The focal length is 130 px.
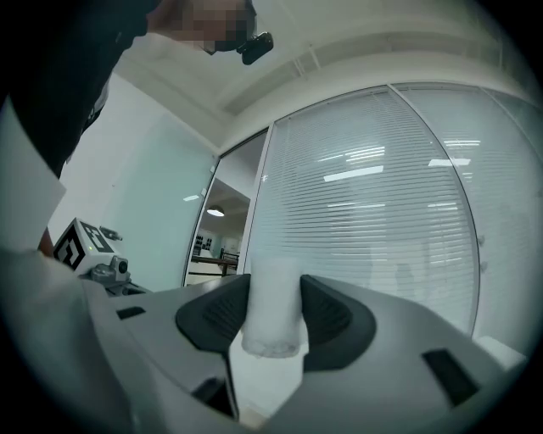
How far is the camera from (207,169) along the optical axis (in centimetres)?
163.4

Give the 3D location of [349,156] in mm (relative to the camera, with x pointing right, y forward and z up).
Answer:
(396, 576, 297)

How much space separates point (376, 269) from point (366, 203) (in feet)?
0.854

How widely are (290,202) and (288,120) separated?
0.856 metres

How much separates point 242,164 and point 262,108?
97.3 centimetres

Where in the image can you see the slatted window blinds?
[382,220]

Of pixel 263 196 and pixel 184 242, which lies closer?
pixel 263 196

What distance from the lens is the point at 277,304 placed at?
8.6 centimetres

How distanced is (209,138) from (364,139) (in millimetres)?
2011

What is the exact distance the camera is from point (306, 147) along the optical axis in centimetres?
77.5

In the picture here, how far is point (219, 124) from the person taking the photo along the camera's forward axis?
5.964 feet

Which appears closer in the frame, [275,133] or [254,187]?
[254,187]

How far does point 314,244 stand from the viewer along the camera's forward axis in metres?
0.535

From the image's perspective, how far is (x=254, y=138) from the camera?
128.2cm

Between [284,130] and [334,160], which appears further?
[284,130]

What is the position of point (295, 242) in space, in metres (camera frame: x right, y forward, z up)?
(0.108, 0.590, -0.139)

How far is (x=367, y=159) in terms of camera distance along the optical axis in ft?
1.668

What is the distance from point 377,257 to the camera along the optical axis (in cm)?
37.0
